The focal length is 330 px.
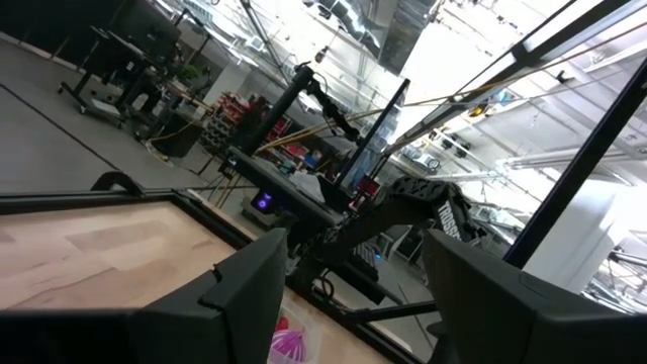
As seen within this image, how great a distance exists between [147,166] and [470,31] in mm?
3591

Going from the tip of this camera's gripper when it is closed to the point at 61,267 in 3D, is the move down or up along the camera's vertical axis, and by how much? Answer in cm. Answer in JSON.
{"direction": "down", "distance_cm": 7.8}

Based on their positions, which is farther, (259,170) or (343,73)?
(343,73)

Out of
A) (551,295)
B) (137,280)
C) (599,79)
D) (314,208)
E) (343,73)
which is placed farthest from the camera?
(343,73)

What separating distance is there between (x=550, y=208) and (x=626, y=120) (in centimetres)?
25.3

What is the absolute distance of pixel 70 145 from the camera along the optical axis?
285.7 centimetres

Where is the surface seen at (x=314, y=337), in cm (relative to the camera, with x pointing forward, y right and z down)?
(62.2, -2.2, 29.0)

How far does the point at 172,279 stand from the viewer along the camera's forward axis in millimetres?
503

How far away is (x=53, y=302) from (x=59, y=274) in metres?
0.048

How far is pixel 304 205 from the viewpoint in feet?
3.714

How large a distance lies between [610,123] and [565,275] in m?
3.579

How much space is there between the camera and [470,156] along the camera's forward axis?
5.232m

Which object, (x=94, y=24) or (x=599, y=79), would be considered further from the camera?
(x=94, y=24)

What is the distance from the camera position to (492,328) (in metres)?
0.070

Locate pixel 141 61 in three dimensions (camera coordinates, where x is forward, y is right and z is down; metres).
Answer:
(3.966, -2.266, -1.513)

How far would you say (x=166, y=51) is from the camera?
416.1 cm

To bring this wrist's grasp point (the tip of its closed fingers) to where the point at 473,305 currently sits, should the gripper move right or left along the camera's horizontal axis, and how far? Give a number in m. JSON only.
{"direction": "right", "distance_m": 0.025}

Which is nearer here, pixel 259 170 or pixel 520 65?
pixel 259 170

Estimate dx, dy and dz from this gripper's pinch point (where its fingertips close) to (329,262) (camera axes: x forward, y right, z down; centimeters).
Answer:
(62.4, -0.4, 15.4)

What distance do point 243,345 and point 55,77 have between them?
5407 millimetres

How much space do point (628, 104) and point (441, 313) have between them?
0.913 meters

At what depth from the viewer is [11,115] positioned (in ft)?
8.748

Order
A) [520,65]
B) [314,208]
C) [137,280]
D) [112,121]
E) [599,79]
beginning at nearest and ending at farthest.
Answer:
[137,280] → [314,208] → [520,65] → [599,79] → [112,121]

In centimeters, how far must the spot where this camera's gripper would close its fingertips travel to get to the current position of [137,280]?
45.0

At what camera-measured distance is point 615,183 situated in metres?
3.535

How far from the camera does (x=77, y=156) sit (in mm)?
2742

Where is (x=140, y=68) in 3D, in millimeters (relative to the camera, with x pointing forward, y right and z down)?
(3979, -2285, -1431)
